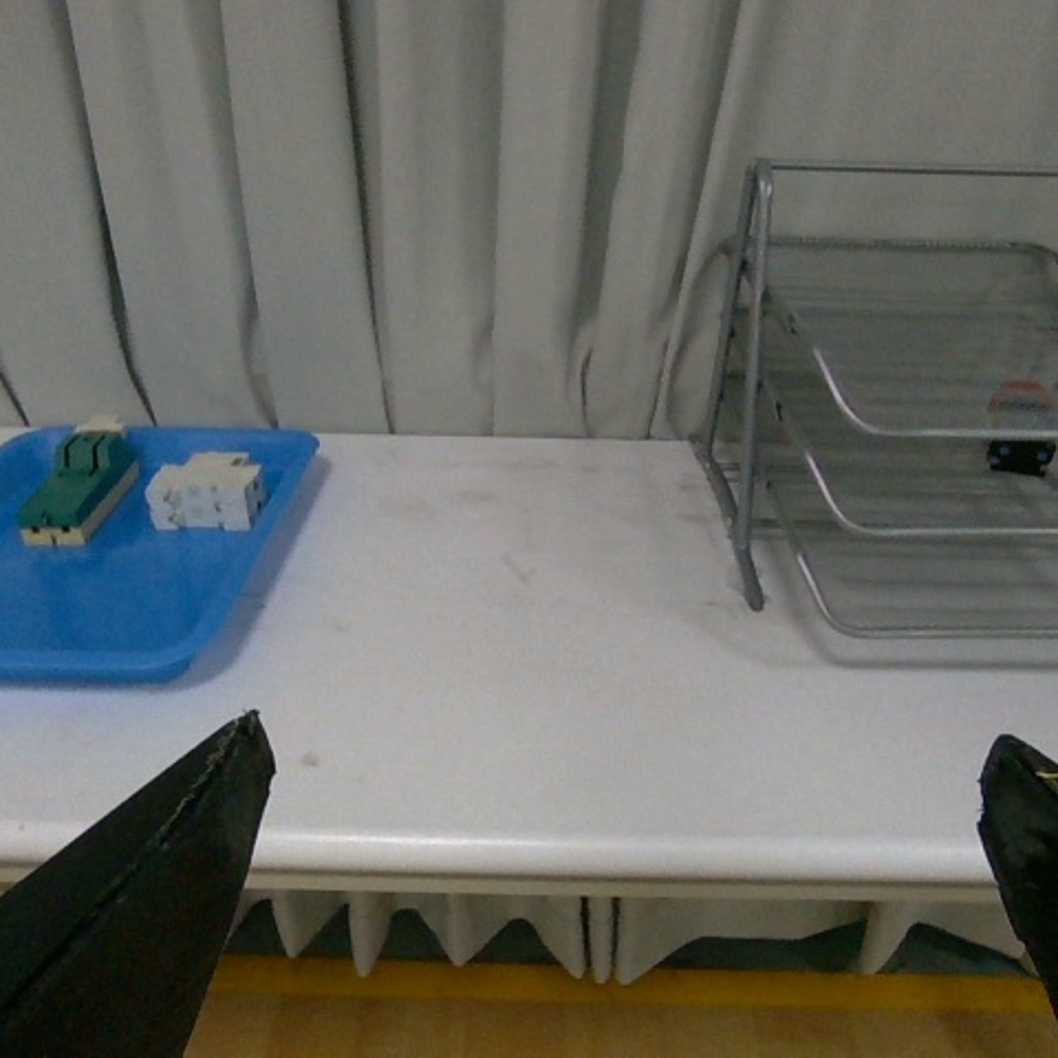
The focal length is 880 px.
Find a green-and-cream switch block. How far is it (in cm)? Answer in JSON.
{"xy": [78, 483], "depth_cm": 65.8}
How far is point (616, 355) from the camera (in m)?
0.750
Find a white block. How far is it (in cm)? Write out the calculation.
Position in the image: (199, 492)
Opposite edges: (146, 492), (263, 492)
Apparent span = 263 − 146 = 117 px
Real span ≈ 8.4 cm
Depth = focal length × real span ÷ apparent span = 880 × 8.4 ÷ 117 = 63.2 cm
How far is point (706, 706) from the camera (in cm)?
50.0
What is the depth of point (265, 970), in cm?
116.6
